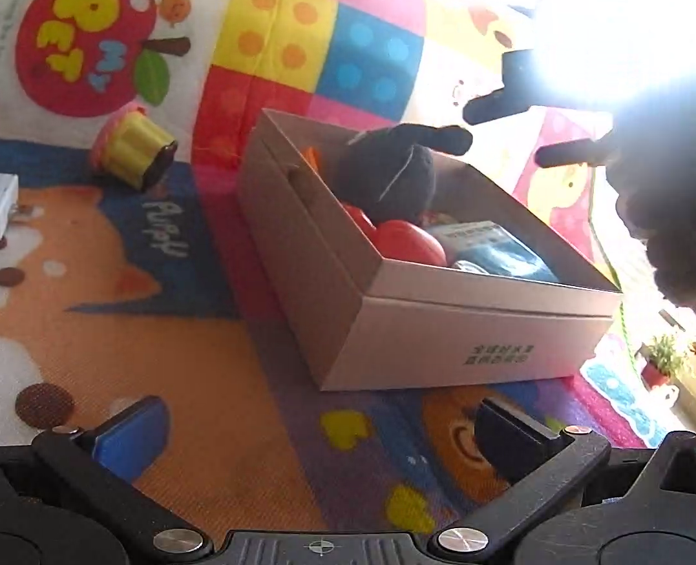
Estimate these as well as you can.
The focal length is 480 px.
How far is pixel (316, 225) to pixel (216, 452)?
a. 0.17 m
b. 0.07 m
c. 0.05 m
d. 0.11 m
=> d. 0.11 m
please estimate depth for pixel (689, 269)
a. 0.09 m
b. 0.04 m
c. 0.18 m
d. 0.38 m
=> c. 0.18 m
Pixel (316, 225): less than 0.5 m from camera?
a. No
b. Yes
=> b. Yes
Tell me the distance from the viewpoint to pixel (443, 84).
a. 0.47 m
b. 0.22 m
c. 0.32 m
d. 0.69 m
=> a. 0.47 m
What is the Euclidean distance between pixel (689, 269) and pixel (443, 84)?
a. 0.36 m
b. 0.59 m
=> a. 0.36 m
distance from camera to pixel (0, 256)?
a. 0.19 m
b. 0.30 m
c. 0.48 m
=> a. 0.19 m
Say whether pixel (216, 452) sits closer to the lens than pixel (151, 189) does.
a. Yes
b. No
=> a. Yes
